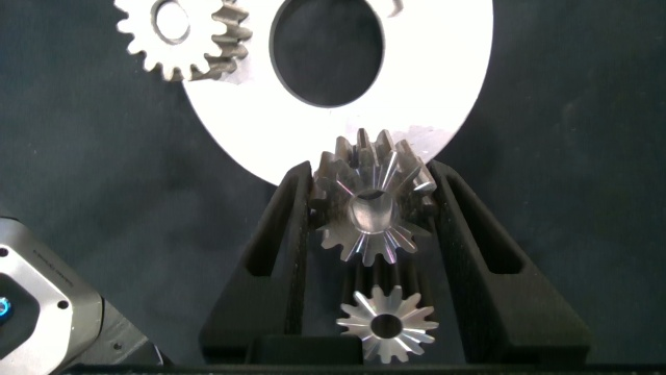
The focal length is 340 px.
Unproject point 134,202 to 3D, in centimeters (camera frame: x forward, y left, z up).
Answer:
(18.9, 11.4, -0.8)

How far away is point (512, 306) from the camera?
0.069m

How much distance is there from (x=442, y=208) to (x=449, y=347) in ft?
0.453

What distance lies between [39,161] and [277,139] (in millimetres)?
140

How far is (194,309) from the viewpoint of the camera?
0.213 metres

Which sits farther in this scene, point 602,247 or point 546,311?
point 602,247

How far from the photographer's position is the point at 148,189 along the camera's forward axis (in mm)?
185

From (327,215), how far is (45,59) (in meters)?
0.168

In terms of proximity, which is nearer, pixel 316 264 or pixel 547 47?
pixel 547 47

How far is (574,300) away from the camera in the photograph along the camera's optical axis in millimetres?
183

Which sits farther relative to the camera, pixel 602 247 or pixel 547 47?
pixel 602 247

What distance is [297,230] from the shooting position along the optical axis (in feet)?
0.293

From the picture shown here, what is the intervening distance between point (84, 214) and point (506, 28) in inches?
9.42

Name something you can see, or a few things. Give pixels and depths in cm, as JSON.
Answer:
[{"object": "smaller gear", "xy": [372, 208], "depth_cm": 10.6}]

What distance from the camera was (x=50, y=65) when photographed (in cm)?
16.6

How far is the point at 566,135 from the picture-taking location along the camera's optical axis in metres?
0.153

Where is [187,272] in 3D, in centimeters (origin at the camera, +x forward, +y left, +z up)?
(20.3, 9.0, -5.1)

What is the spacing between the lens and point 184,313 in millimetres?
215
